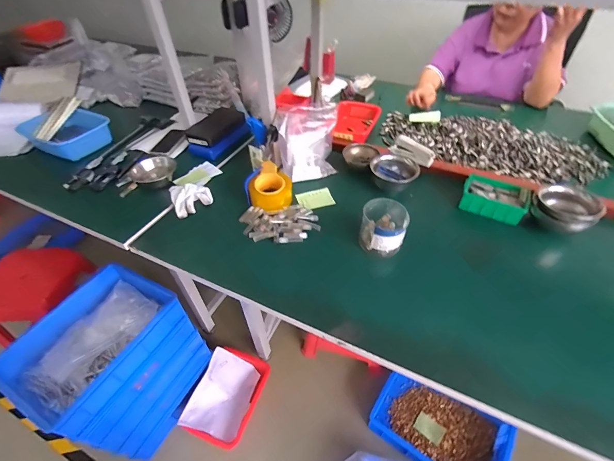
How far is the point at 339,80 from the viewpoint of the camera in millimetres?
1240

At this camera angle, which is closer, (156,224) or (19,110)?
(156,224)

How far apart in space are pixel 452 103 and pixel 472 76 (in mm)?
136

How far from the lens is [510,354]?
926 mm

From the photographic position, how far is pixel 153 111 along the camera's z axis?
45.80 inches

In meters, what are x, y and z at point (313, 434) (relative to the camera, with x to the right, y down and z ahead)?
(0.021, 0.697, 1.018)

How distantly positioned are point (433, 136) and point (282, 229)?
58.7 cm

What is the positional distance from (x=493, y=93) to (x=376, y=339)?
1007mm

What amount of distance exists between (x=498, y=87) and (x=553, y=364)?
95.3cm

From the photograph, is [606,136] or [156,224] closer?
[156,224]

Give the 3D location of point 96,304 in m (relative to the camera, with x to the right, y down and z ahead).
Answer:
(-0.619, 0.219, 0.888)

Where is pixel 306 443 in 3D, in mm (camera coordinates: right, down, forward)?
(-2, 716, 1002)

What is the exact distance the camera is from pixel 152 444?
0.940m

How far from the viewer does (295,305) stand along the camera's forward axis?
3.556 feet

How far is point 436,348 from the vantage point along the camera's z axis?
1034 millimetres

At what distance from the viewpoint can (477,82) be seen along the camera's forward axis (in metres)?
1.205

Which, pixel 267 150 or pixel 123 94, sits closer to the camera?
pixel 267 150

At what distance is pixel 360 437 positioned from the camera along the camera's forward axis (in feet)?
3.260

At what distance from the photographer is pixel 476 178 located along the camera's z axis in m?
0.807

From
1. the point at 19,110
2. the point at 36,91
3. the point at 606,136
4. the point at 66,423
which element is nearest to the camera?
the point at 66,423

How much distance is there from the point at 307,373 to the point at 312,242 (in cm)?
53.6

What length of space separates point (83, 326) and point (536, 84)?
157.3cm

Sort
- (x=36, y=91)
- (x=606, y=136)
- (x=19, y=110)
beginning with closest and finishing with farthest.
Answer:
(x=606, y=136) < (x=19, y=110) < (x=36, y=91)
